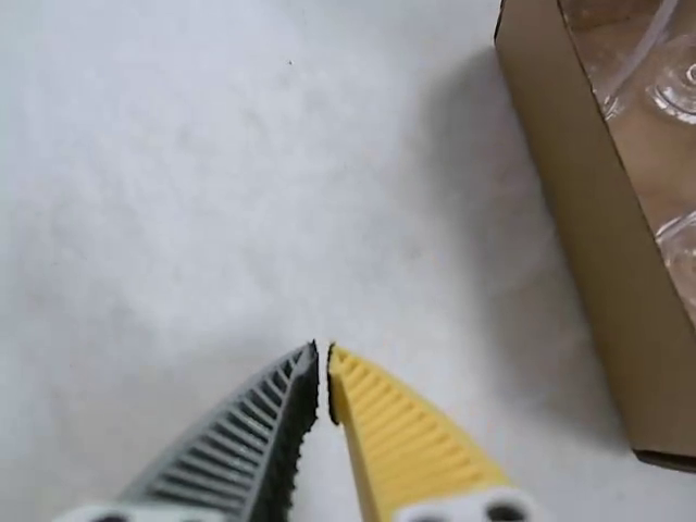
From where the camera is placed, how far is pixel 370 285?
16.3 centimetres

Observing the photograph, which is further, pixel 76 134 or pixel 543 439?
pixel 76 134

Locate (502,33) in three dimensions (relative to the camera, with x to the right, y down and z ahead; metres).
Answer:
(0.057, -0.085, 0.182)

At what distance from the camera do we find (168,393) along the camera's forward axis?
15.4 cm

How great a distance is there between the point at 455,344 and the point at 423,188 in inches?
2.19

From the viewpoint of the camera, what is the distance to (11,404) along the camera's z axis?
15.5cm

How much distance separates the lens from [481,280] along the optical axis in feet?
0.531

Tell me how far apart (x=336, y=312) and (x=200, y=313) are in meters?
0.045

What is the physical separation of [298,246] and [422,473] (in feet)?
0.317

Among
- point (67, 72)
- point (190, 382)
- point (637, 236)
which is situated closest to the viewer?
point (637, 236)

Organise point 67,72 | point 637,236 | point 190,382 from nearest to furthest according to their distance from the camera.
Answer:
point 637,236, point 190,382, point 67,72

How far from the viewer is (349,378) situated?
11.6 cm

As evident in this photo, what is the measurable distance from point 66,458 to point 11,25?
0.184 m

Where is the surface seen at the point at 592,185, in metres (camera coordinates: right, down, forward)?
(0.068, -0.021, 0.137)

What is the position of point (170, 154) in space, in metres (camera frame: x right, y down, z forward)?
(-0.066, -0.040, 0.183)

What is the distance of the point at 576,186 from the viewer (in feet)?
0.481

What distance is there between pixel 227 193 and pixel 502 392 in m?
0.114

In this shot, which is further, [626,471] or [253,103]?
[253,103]

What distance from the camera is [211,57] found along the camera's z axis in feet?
0.650

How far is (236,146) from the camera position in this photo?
0.183 metres

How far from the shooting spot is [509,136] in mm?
178

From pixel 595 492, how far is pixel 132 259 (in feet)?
0.531
